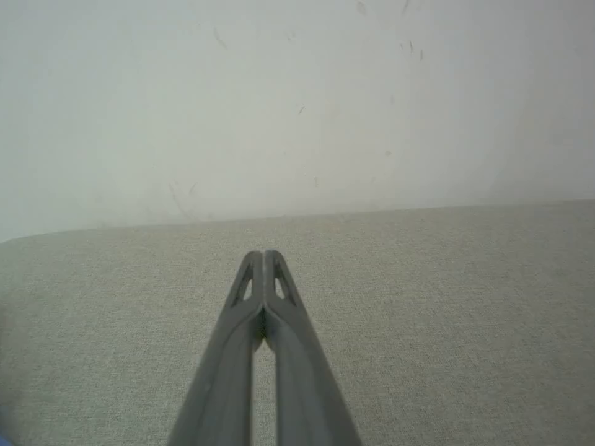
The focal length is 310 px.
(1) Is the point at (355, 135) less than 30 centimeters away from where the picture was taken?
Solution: No
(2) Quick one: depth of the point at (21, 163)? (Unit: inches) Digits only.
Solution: 19.3
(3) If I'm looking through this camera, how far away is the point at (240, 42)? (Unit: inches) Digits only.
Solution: 16.9
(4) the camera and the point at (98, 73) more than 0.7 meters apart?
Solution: No
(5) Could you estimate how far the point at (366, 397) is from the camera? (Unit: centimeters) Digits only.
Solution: 21.7
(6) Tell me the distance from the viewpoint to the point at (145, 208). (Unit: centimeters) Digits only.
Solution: 57.0
